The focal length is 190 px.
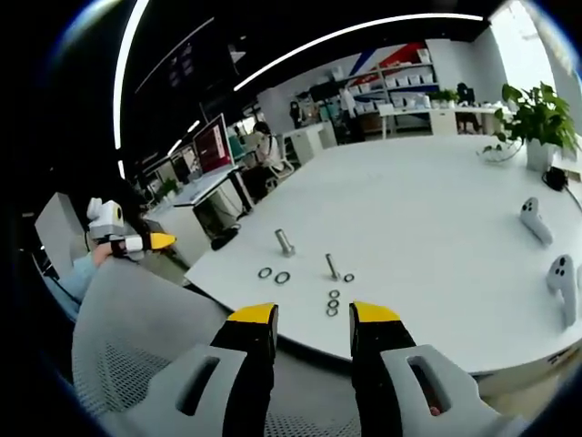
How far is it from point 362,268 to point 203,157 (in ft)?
3.122

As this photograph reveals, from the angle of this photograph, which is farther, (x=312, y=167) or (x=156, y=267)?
(x=156, y=267)

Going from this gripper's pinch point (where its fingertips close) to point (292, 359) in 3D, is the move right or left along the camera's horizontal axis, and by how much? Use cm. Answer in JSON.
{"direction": "left", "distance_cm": 3.0}

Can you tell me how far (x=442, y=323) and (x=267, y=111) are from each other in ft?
20.567

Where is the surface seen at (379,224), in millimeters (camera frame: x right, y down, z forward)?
(177, 13, 430)

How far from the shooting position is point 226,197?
7.804 ft

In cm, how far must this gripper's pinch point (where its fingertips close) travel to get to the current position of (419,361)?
8.7

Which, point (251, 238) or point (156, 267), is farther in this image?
point (156, 267)

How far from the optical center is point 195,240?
6.888 ft

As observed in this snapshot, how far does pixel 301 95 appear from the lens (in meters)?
4.891

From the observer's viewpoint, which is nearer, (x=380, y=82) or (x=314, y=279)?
(x=314, y=279)

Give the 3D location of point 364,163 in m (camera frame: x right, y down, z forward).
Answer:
(0.273, -0.254, 0.826)

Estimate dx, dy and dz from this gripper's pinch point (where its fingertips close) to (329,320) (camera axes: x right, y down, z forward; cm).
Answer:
(2.8, 10.5, 14.3)

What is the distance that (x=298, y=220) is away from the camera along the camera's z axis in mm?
573

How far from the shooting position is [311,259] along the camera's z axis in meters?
0.412

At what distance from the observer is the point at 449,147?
683 millimetres

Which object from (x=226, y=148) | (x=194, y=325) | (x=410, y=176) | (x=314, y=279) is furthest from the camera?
(x=226, y=148)

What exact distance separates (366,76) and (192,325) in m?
6.317

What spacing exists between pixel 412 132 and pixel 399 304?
514.2 centimetres

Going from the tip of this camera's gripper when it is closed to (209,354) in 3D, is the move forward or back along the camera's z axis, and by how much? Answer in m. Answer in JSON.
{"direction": "back", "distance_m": 0.074}

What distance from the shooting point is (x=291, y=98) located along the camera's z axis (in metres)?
5.352

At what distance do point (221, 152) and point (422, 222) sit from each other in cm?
81.4

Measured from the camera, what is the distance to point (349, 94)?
3920 mm

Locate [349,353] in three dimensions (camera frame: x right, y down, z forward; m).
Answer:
(0.062, 0.185, 0.212)

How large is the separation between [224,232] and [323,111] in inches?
172.66

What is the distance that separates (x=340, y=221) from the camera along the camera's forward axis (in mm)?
495

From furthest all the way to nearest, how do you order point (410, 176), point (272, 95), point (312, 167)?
point (272, 95) → point (312, 167) → point (410, 176)
